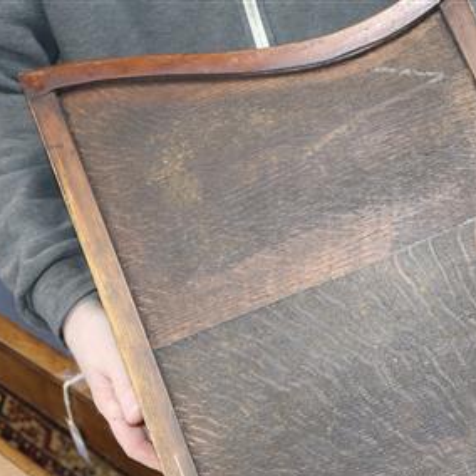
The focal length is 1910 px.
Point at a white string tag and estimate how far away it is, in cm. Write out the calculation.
Position in the image: (71, 419)
Opposite edges: (67, 379), (87, 465)
Size in pixels = √((87 - 67)² + (465 - 379)²) = 88 px
Physical size ≈ 8.3 cm
Distance from the camera = focal length · physical size / size in pixels = 1910 · 8.3 / 88 = 180.1 cm
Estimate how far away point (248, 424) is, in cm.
139.2
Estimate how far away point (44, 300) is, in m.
1.522
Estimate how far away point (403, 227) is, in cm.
146.0
